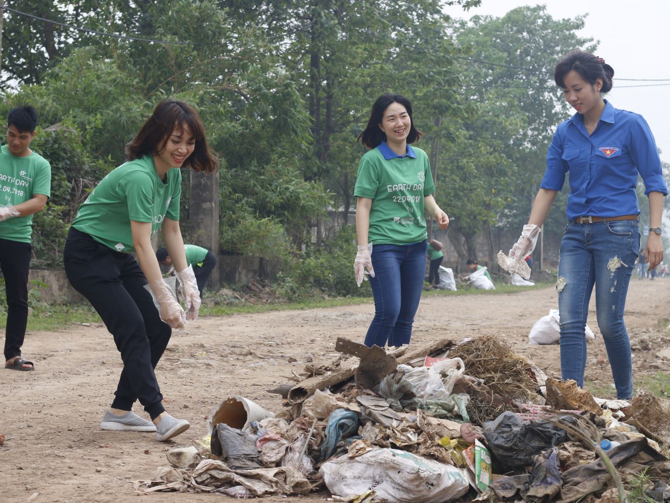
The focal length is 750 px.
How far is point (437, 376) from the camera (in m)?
3.629
